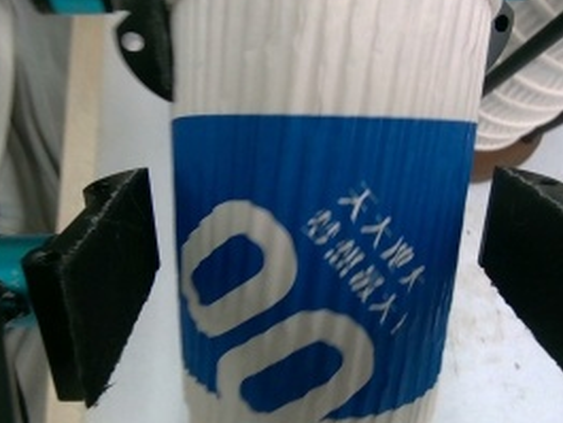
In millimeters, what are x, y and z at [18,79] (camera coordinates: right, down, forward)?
(-172, -86, 302)

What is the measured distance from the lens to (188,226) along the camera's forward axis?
82 millimetres

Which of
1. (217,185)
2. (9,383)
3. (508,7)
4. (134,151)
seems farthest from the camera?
(134,151)

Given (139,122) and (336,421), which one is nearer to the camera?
(336,421)

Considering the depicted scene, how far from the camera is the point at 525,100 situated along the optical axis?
0.19 metres

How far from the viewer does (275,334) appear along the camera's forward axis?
0.252 feet

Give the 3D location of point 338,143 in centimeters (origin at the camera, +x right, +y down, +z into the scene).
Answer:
(0.8, -1.0, 6.8)

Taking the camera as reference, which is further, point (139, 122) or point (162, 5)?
point (139, 122)

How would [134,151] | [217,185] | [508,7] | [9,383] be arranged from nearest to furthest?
[9,383], [217,185], [508,7], [134,151]

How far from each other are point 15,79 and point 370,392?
1.025 ft

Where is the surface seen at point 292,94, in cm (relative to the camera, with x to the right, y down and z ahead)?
(0.2, -1.7, 6.8)

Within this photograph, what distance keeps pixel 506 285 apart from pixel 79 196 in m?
0.18

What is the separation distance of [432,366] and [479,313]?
154 mm

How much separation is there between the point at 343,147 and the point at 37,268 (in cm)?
4.7

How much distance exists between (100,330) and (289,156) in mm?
43

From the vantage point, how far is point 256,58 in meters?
0.07

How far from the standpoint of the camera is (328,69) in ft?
0.22

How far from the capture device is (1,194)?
26.7 centimetres

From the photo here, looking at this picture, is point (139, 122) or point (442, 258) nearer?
point (442, 258)

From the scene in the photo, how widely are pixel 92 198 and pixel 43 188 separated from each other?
0.24 m

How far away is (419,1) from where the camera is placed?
0.07m

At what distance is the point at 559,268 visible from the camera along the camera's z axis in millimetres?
79

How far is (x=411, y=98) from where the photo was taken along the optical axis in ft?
0.22
